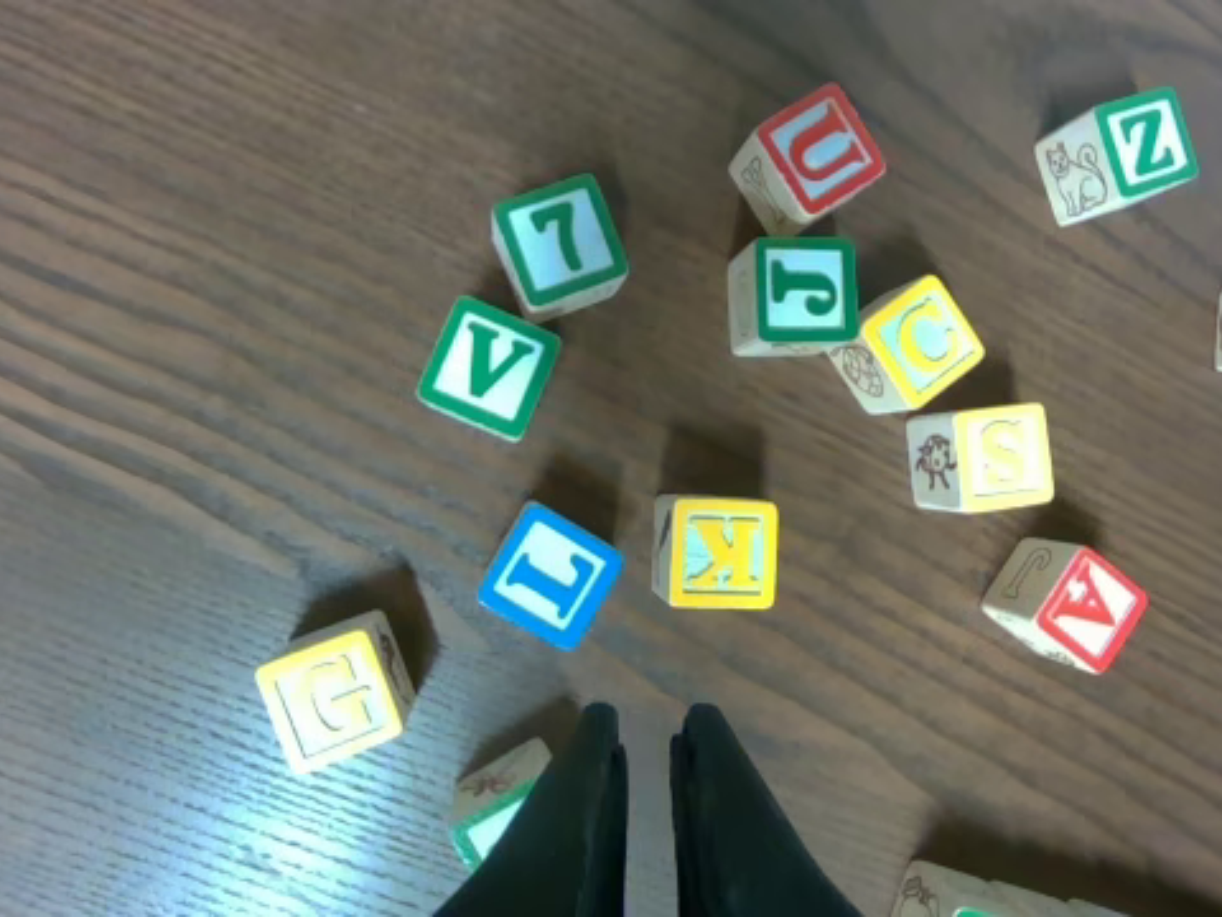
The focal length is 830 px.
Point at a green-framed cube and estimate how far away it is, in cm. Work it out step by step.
Location: (561, 250)
Edge pixels: (538, 189), (580, 306)
Apparent size = √((580 − 538)² + (306 − 189)²) = 124 px
True size ≈ 3.3 cm
Depth = focal length × true size / apparent size = 830 × 3.3 / 124 = 22.1 cm
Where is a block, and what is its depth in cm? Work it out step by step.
Location: (808, 161)
Edge pixels: (746, 200), (861, 125)
Apparent size = √((861 − 746)² + (200 − 125)²) = 137 px
True size ≈ 3.9 cm
Depth = focal length × true size / apparent size = 830 × 3.9 / 137 = 23.6 cm
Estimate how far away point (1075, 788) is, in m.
0.280
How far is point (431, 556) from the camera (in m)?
0.246
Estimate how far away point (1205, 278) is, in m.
0.289
